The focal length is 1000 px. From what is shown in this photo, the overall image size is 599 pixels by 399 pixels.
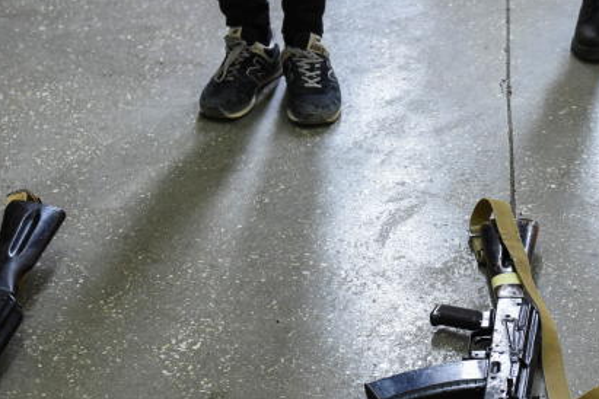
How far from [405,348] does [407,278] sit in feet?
0.72

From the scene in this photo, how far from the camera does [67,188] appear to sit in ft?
8.50

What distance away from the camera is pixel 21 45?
129 inches

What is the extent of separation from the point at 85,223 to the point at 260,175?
1.41 ft

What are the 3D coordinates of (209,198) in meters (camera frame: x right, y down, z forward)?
(-0.21, 0.00, 2.49)

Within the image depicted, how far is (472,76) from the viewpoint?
2885mm

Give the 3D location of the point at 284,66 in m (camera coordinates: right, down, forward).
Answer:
(-0.03, -0.36, 2.78)

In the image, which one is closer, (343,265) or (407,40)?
(343,265)

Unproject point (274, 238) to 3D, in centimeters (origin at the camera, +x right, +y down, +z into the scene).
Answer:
(-5, 9, 233)

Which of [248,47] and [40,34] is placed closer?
[248,47]

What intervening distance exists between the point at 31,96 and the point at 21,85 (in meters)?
0.09

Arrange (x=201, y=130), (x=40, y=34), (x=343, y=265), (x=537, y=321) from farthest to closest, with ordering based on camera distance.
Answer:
(x=40, y=34) → (x=201, y=130) → (x=343, y=265) → (x=537, y=321)

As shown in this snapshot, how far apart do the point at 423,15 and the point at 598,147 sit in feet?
3.03

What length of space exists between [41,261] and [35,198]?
151 millimetres

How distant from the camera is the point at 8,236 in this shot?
224 centimetres

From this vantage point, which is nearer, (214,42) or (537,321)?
(537,321)

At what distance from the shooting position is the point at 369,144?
8.61ft

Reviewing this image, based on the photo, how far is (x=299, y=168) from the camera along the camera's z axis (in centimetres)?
256

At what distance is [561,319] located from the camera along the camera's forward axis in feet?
6.50

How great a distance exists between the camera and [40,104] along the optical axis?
2.95 meters

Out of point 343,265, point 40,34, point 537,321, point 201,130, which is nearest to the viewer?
point 537,321

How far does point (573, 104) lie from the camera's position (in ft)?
8.85

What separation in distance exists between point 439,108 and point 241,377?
111 cm
